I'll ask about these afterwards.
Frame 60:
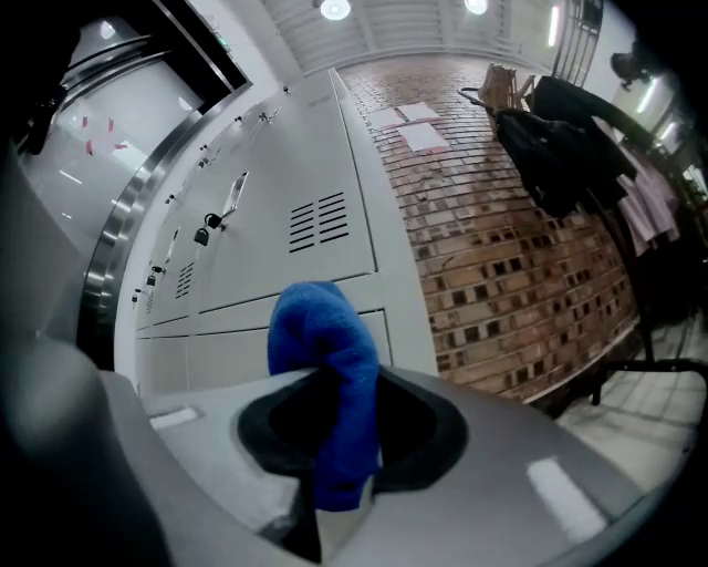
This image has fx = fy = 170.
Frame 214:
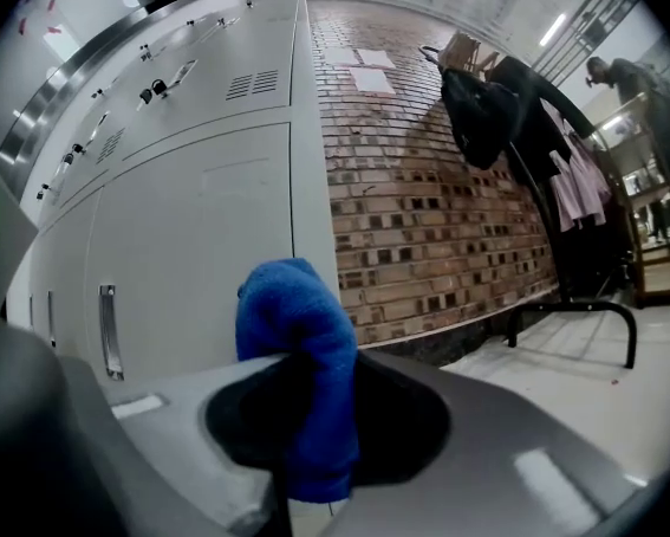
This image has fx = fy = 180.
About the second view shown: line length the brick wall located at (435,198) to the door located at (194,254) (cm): 77.9
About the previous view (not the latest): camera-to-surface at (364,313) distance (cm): 12.8
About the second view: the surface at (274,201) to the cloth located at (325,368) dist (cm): 12.5
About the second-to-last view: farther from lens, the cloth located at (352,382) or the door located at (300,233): door
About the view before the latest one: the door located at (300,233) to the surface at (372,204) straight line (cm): 8.1
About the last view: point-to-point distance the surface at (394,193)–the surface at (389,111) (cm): 51.0
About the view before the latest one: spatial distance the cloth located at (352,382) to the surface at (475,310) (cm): 55.2
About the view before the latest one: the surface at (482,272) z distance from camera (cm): 49.6
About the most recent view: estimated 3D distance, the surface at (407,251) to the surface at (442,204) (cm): 27.3
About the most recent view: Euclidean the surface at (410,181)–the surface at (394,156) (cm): 13.3
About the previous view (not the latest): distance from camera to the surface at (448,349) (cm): 46.6
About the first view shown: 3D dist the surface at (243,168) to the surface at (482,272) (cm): 74.9
